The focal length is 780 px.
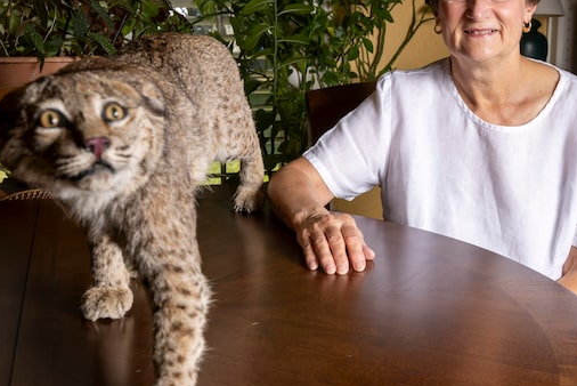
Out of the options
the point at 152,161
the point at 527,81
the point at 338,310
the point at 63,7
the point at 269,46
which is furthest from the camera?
the point at 269,46

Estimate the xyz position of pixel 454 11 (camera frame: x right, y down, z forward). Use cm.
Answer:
(36, -39, 169)

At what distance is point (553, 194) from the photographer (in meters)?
1.70

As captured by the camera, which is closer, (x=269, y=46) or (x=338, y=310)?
(x=338, y=310)

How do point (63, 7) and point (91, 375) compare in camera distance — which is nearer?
point (91, 375)

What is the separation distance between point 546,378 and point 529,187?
2.86ft

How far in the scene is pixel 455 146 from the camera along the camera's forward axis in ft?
5.89

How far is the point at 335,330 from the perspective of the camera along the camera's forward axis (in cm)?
105

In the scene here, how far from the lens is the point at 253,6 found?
2.83m

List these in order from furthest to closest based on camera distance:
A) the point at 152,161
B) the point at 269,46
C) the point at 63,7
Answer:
the point at 269,46
the point at 63,7
the point at 152,161

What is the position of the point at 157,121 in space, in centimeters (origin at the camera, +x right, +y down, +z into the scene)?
(-14, -7, 81)

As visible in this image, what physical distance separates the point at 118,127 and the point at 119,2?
6.23 feet

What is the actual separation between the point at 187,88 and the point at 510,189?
2.64ft

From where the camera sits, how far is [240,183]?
5.65 feet

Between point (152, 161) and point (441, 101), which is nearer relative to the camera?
point (152, 161)

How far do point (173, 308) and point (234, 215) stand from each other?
0.84 m

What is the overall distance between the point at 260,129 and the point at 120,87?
2.16 m

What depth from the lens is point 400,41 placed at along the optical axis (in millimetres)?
3298

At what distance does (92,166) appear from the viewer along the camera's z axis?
2.37ft

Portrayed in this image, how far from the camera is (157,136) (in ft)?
2.64

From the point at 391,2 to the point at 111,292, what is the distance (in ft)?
7.63

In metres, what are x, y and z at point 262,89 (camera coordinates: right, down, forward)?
(-0.10, -0.41, 3.08)

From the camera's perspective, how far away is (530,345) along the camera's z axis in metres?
0.99
